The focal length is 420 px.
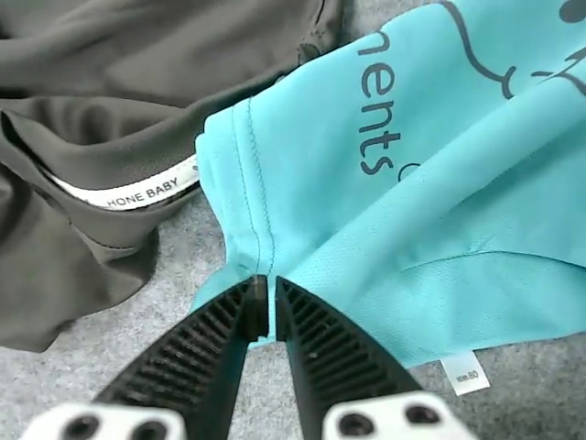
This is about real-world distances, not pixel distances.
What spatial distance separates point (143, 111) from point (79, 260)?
79 mm

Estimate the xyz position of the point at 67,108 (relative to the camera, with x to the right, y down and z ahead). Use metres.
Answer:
(-0.090, -0.044, 0.175)

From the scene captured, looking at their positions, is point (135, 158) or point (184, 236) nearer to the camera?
point (135, 158)

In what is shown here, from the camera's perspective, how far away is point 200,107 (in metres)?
0.165

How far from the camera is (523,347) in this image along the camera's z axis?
0.176 meters

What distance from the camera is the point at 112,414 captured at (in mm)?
74

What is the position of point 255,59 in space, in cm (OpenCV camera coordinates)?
(-1.2, -6.8, 18.1)

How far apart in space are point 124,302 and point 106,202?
0.209 feet

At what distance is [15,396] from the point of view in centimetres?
21.9

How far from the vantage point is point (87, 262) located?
0.199 meters

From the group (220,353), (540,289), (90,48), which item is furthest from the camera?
(90,48)

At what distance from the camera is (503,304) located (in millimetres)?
156

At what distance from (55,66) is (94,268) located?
9.3 cm

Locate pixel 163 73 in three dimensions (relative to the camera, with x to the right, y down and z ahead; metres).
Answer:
(-0.054, -0.064, 0.188)

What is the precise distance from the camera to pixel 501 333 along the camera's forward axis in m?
0.157

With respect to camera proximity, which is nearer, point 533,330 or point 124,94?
point 533,330

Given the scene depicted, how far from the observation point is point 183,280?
197mm

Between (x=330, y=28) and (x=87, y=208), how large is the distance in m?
0.123

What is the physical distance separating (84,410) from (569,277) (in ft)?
0.531

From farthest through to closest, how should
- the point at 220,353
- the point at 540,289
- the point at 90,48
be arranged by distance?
the point at 90,48
the point at 540,289
the point at 220,353

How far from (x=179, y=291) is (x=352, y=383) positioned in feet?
0.426

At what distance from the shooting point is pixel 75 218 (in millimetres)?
174

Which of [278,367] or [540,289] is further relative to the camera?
[278,367]
